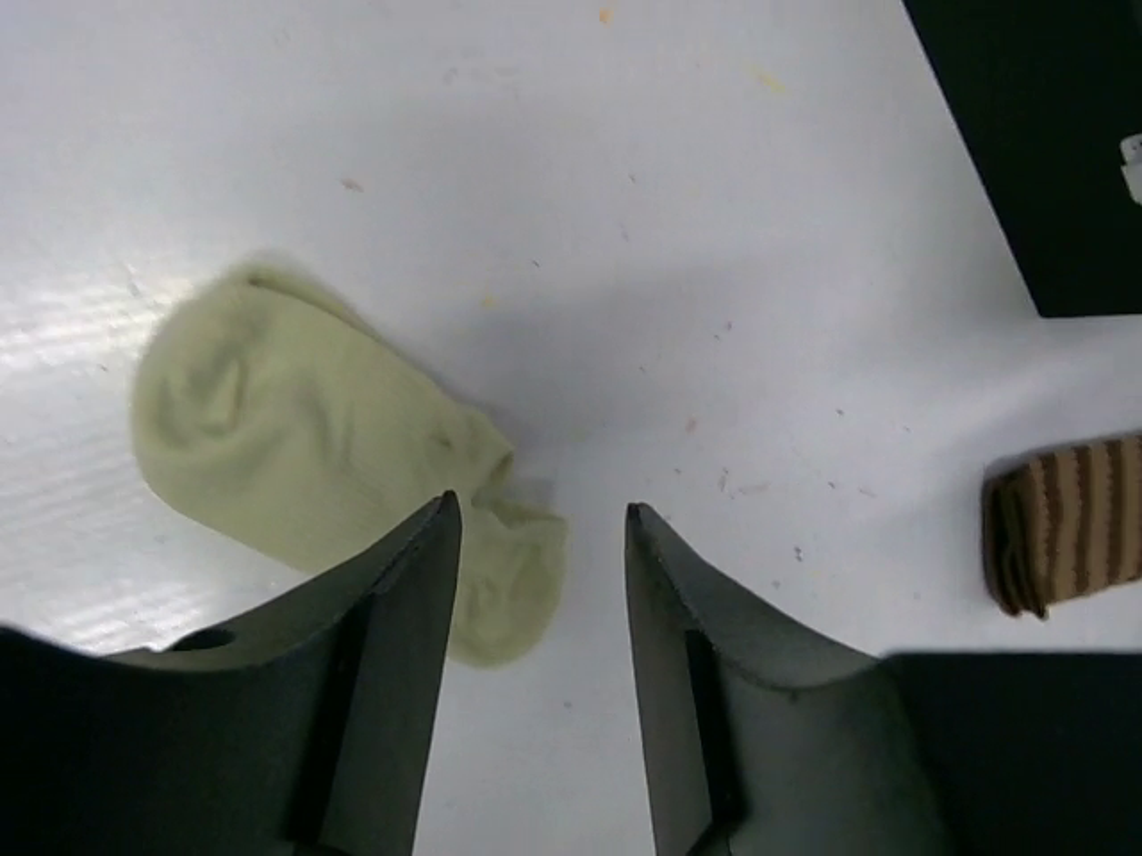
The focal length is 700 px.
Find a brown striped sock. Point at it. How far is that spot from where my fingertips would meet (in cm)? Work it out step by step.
Where the fingertips would meet: at (540, 515), depth ≈ 14.9 cm
Brown striped sock: at (1064, 512), depth ≈ 33.9 cm
Forward = object depth - fingertip depth = 33.9 - 14.9 = 19.0 cm
Right of the fingertips ≈ 25.0 cm
Down from the fingertips ≈ 2.2 cm
Distance = √(forward² + right² + down²) = √(19.0² + 25.0² + 2.2²) = 31.5 cm
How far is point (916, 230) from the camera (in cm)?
30.1
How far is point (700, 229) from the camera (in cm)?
26.4
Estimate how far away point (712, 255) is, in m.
0.267
